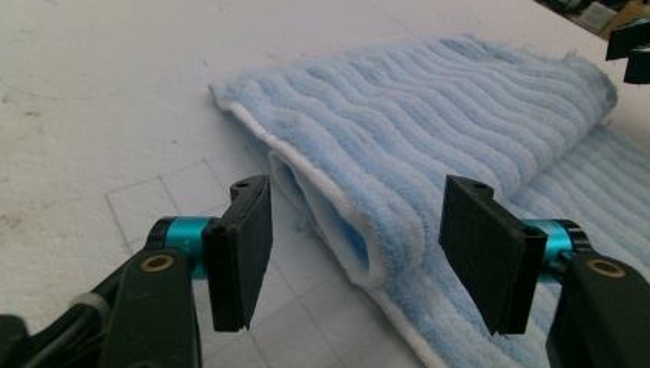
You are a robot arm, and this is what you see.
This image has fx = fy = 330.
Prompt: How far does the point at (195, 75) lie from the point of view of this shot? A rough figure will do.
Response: About 183 mm.

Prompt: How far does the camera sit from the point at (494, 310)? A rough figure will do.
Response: About 74 mm.

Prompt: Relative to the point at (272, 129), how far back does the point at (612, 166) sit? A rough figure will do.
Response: About 84 mm.

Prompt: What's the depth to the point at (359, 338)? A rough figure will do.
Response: About 114 mm.

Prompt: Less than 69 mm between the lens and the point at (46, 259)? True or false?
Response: False.

